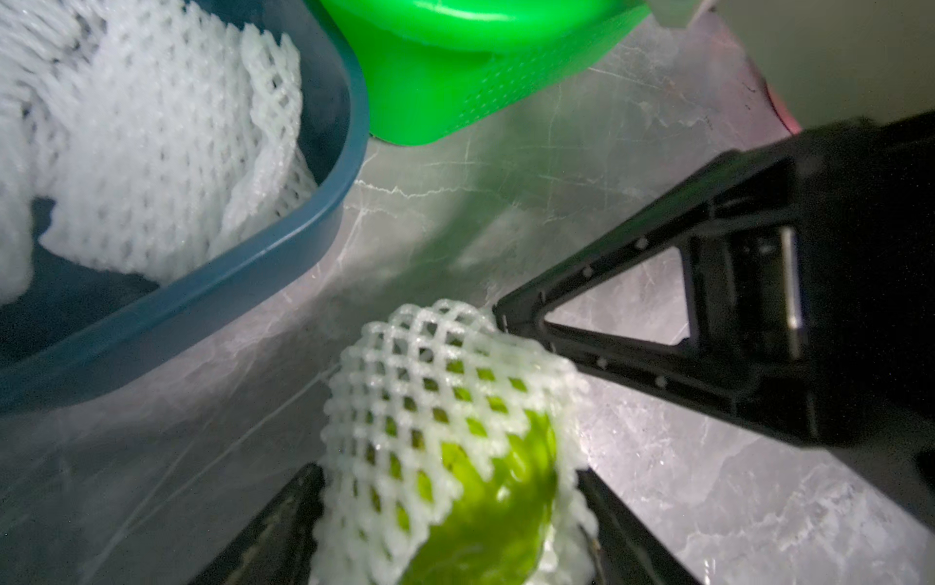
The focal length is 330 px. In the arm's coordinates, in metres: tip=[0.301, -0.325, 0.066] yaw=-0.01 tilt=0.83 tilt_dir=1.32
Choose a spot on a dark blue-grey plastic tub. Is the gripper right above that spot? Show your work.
Dark blue-grey plastic tub: at (105, 334)
Where the gripper would land: (452, 480)
Offset right in the picture ≈ -0.083 m
Offset up in the picture ≈ 0.033 m
Picture right, in the arm's axes = (cos(yaw), sin(yaw)) = (cos(-0.01), sin(-0.01)) = (1.000, -0.010)
Picture up, in the arm's axes = (-sin(yaw), cos(yaw)) = (0.010, 1.000)
Move = offset right * picture right + offset up * picture up = -0.083 * (1.000, -0.010) + 0.033 * (0.010, 1.000) = (-0.083, 0.034) m
Goal = tip + move = (0.301, -0.325) + (-0.083, 0.034) = (0.218, -0.291) m
Length of the move = sqrt((-0.083)^2 + 0.034^2) = 0.090 m
Lined up (within 0.02 m)? 0.090 >= 0.02, so no
